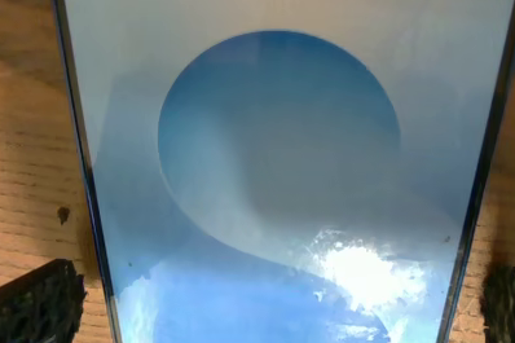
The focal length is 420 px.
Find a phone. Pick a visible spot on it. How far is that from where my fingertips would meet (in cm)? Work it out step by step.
Where the fingertips would meet: pixel (282, 286), depth ≈ 9.5 cm
Phone: pixel (290, 34), depth ≈ 7.0 cm
Forward = object depth − fingertip depth = 7.0 − 9.5 = -2.5 cm
Right of the fingertips ≈ 0.2 cm
Down from the fingertips ≈ -5.1 cm
Total distance = √(forward² + right² + down²) = √((-2.5)² + 0.2² + (-5.1)²) = 5.7 cm
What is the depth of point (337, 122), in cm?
7.5
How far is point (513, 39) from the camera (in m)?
0.07
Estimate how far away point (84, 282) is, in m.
0.10
